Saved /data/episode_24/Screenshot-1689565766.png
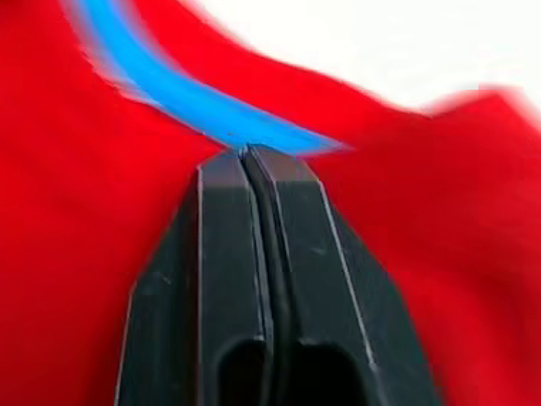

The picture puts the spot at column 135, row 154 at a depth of 10.5 centimeters.
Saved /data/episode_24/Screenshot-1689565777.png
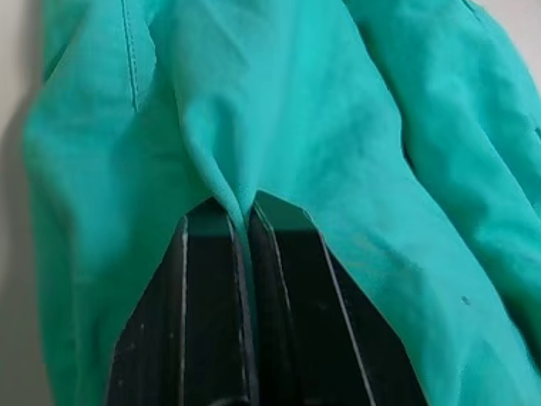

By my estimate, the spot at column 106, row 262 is 10.5 centimeters from the camera.
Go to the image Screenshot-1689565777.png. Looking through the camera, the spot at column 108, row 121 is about 12.6 centimeters away.
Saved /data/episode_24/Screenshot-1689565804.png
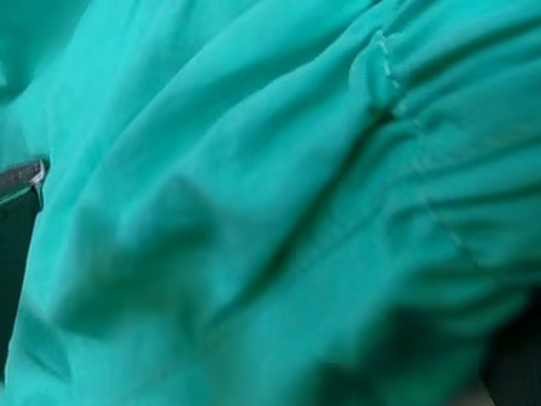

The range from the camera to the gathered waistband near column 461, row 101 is 6.4 centimeters.
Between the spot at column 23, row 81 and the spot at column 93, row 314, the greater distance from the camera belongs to the spot at column 23, row 81.
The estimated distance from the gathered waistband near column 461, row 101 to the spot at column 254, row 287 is 4.2 centimeters.
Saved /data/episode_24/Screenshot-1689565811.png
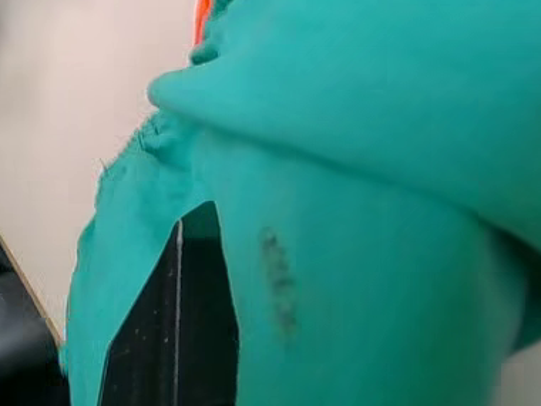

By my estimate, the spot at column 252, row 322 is 6.6 centimeters from the camera.
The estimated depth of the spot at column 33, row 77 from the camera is 36.1 centimeters.
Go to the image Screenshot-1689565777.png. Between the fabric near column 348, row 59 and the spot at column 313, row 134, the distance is 4.4 centimeters.
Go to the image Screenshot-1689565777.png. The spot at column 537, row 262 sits 15.3 centimeters from the camera.
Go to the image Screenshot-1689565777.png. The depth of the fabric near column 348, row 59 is 18.3 centimeters.
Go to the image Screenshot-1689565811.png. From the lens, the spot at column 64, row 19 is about 36.1 centimeters away.
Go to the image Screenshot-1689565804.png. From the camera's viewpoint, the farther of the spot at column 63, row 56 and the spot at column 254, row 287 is the spot at column 63, row 56.
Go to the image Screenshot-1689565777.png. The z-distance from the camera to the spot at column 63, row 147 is 12.1 centimeters.
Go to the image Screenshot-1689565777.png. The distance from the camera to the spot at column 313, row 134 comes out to 15.2 centimeters.
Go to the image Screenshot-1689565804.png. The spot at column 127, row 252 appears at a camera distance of 11.0 centimeters.
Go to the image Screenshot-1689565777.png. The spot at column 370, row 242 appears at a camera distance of 12.4 centimeters.
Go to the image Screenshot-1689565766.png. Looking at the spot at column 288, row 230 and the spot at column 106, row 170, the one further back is the spot at column 106, row 170.
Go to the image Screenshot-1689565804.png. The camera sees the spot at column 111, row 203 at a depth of 11.3 centimeters.
